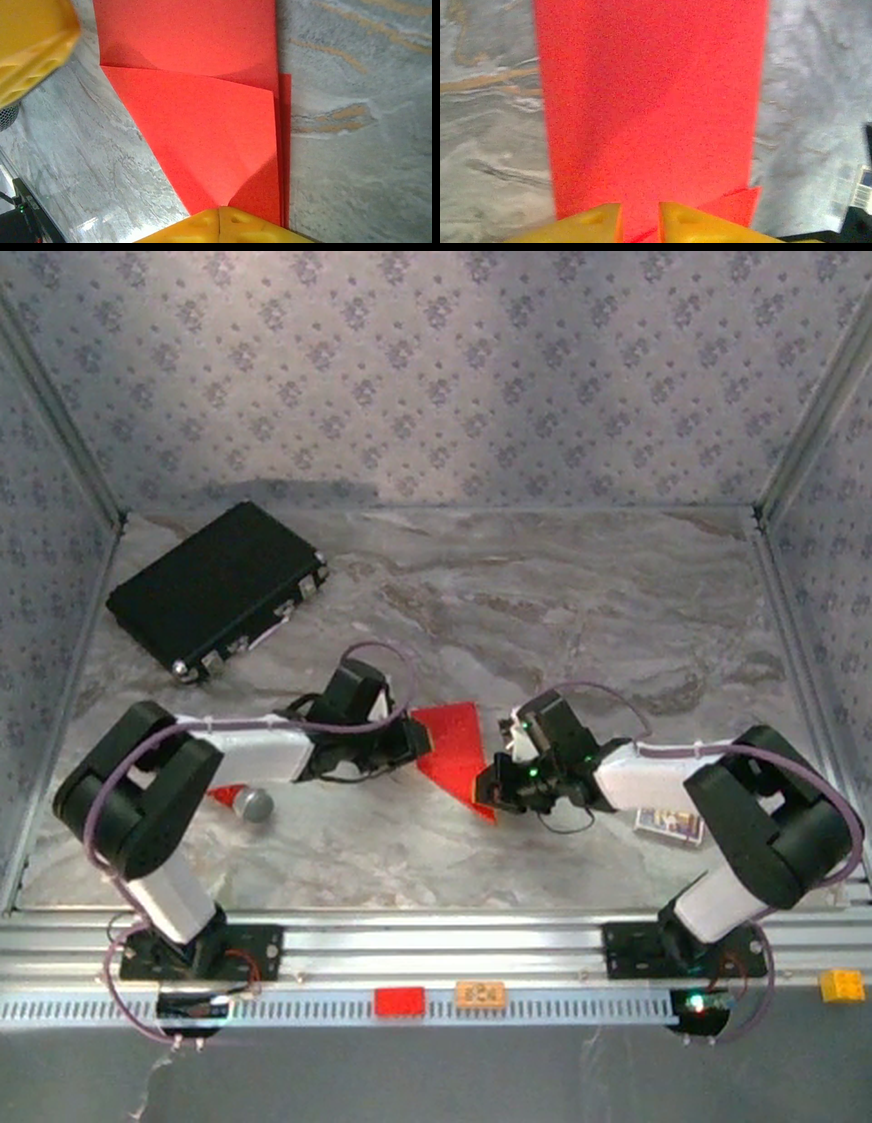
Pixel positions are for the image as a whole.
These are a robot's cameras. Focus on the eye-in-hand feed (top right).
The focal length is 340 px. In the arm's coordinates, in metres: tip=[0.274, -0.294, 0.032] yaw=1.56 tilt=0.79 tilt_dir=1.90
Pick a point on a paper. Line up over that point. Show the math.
Paper: pixel (647, 59)
Where the gripper would land: (603, 199)
Offset right in the picture ≈ 0.018 m
Offset up in the picture ≈ 0.042 m
Picture right, in the arm's axes = (cos(yaw), sin(yaw)) = (cos(1.56), sin(1.56)) = (0.011, 1.000)
Picture up, in the arm's axes = (-sin(yaw), cos(yaw)) = (-1.000, 0.011)
Move = offset right · picture right + offset up · picture up = 0.018 · (0.011, 1.000) + 0.042 · (-1.000, 0.011) = (-0.042, 0.018) m
Target = tip + move = (0.274, -0.294) + (-0.042, 0.018) = (0.232, -0.276) m
Distance to move = √((-0.042)² + 0.018²) = 0.046 m
Lined up before the move (within 0.02 m)? 0.046 ≥ 0.02, so no
